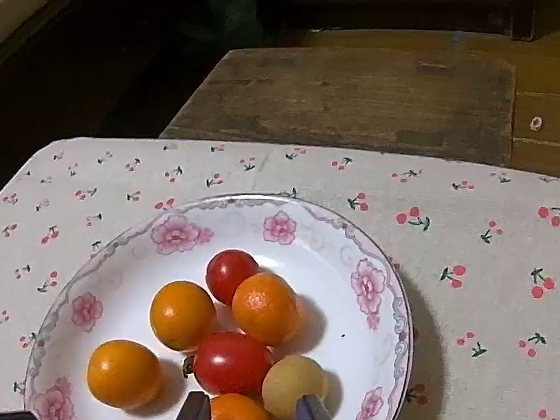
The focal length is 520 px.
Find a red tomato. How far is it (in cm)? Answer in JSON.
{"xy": [229, 266], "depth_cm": 25.4}
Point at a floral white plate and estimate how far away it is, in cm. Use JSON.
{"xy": [355, 332], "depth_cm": 23.5}
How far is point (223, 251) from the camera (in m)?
0.287
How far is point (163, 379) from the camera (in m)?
0.251
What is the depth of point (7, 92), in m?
0.465
